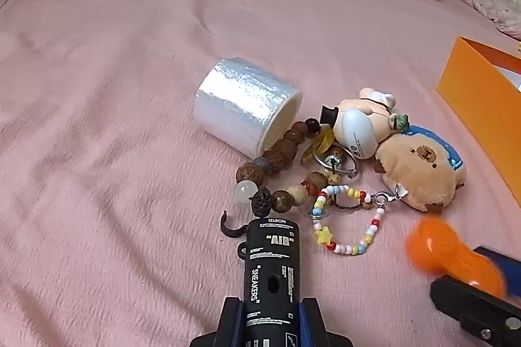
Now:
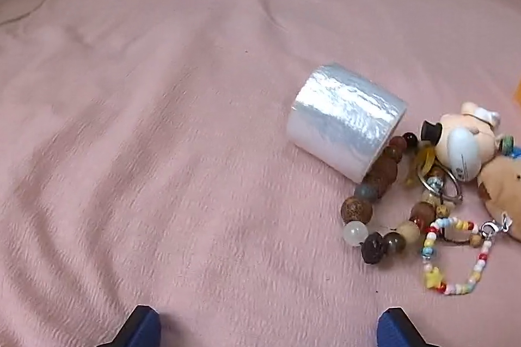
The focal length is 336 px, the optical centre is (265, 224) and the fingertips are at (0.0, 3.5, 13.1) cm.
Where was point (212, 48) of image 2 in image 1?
[143, 52]
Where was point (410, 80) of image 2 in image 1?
[322, 74]
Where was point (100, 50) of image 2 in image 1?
[47, 55]
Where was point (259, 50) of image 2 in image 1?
[185, 53]
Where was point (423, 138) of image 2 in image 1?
[321, 122]
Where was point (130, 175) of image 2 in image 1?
[63, 158]
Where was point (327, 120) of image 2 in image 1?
[225, 105]
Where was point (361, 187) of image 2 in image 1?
[257, 161]
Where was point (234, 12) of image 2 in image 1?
[169, 20]
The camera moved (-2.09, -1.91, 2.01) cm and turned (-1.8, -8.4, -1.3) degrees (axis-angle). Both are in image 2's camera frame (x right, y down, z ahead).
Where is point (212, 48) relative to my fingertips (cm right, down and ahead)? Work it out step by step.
Same point in image 1: (143, 52)
Lens distortion: too large to triangulate
Depth by eye ≈ 21.5 cm
Right of the camera ≈ -3.9 cm
Down from the camera ≈ -12.7 cm
Offset = (right, down, depth) − fingertips = (-3.9, -12.7, 21.5) − (0.0, 3.5, 13.1) = (-3.9, -16.2, 8.4) cm
Would the fingertips close on that exact spot? no
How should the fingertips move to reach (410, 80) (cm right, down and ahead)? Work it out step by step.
Same point in image 1: (322, 74)
Lens distortion: too large to triangulate
Depth by eye ≈ 21.5 cm
Right of the camera ≈ 10.7 cm
Down from the camera ≈ -10.6 cm
Offset = (right, down, depth) − fingertips = (10.7, -10.6, 21.5) − (0.0, 3.5, 13.1) = (10.7, -14.1, 8.4) cm
Would the fingertips close on that exact spot? no
